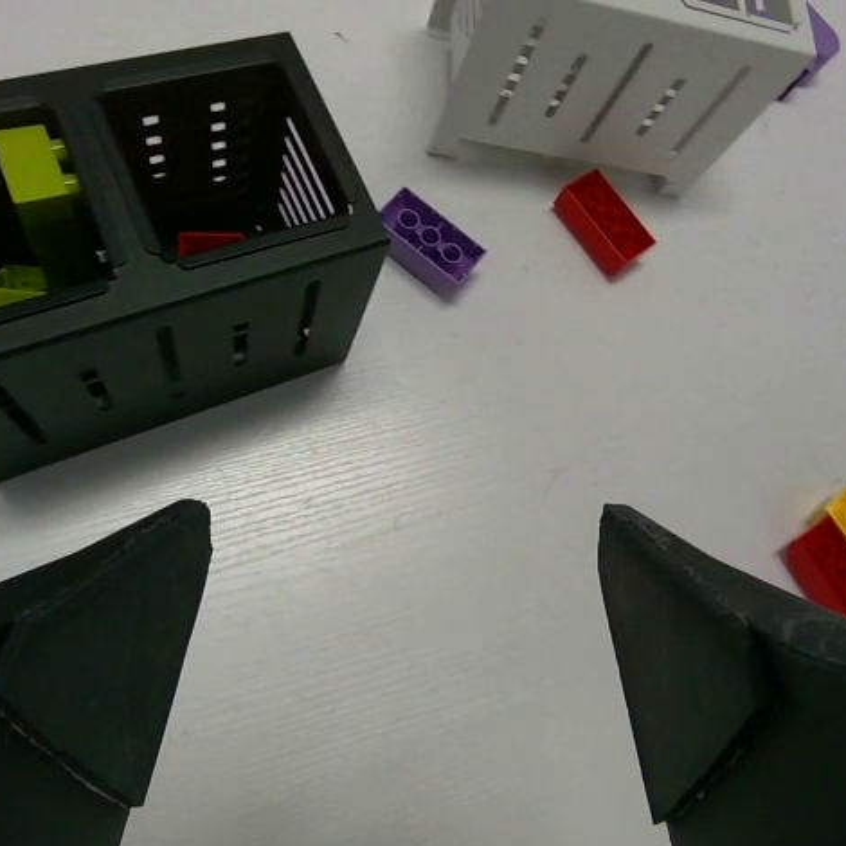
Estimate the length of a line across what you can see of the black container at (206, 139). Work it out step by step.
Real size ≈ 16.1 cm
Edge pixels: (83, 69), (144, 429)
Apparent size = √((144 − 83)² + (429 − 69)²) = 365 px
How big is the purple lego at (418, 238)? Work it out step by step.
Real size ≈ 6.3 cm
Edge pixels: (384, 210), (467, 277)
Apparent size = √((467 − 384)² + (277 − 210)²) = 107 px
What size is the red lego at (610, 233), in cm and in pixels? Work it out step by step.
Real size ≈ 6.4 cm
Edge pixels: (572, 184), (632, 260)
Apparent size = √((632 − 572)² + (260 − 184)²) = 97 px
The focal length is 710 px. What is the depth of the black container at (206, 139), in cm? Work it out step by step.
Depth = focal length × real size ÷ apparent size = 710 × 16.1 ÷ 365 = 31.3 cm
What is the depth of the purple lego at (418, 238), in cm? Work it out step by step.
Depth = focal length × real size ÷ apparent size = 710 × 6.3 ÷ 107 = 41.8 cm
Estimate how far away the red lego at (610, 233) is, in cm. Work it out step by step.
Depth = focal length × real size ÷ apparent size = 710 × 6.4 ÷ 97 = 46.8 cm
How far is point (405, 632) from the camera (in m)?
0.37
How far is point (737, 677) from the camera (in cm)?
8.1
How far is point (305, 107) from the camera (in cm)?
29.0
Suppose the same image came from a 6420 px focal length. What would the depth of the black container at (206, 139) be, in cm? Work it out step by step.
Depth = focal length × real size ÷ apparent size = 6420 × 16.1 ÷ 365 = 283.2 cm
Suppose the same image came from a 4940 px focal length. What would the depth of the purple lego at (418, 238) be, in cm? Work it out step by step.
Depth = focal length × real size ÷ apparent size = 4940 × 6.3 ÷ 107 = 290.9 cm
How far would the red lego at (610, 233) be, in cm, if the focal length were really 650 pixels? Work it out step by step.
Depth = focal length × real size ÷ apparent size = 650 × 6.4 ÷ 97 = 42.9 cm
